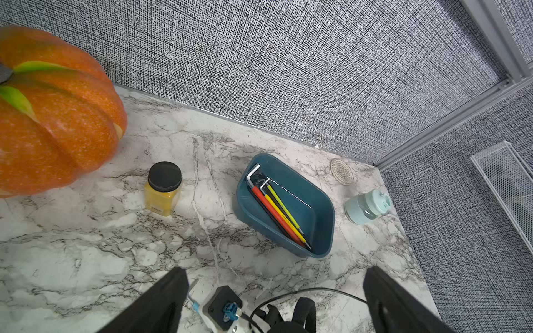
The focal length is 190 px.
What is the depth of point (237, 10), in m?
0.362
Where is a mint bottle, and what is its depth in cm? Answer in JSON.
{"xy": [364, 207], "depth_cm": 53.1}
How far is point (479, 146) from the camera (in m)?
0.603
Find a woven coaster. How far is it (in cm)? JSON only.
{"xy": [342, 170], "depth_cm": 68.2}
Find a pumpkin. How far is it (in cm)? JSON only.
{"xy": [57, 115], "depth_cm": 21.8}
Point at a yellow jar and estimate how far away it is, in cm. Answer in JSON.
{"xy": [163, 190], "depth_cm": 26.3}
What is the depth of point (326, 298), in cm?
41.5
